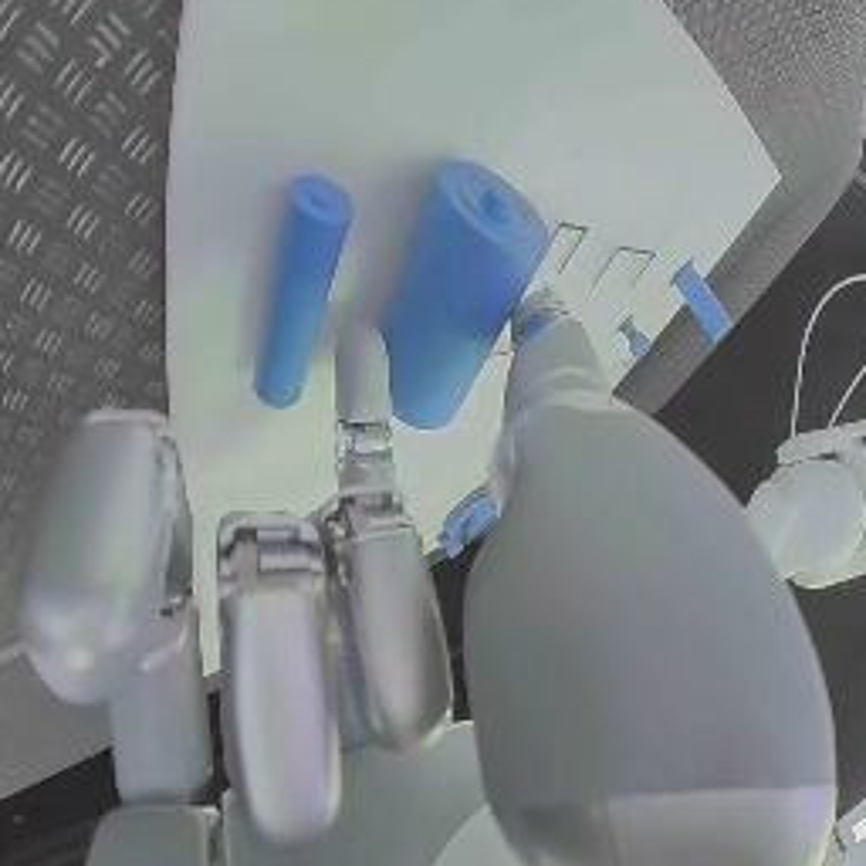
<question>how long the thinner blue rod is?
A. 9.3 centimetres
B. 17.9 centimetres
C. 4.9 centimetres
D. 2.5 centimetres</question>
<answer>C.</answer>
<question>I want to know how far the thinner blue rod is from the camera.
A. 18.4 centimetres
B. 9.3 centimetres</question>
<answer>B.</answer>
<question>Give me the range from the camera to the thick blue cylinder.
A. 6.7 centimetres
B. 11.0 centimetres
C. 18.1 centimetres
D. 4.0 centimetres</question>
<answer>B.</answer>
